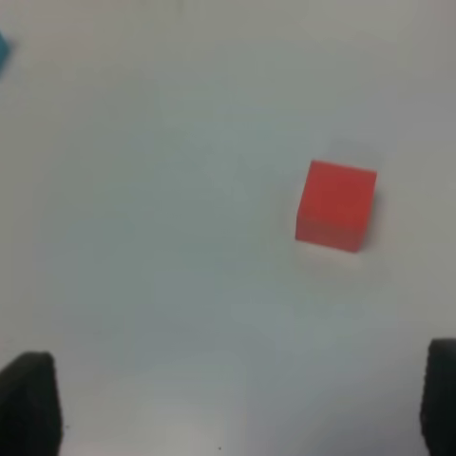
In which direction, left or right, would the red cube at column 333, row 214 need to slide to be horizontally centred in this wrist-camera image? left
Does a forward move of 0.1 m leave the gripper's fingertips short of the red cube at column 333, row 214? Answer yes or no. yes
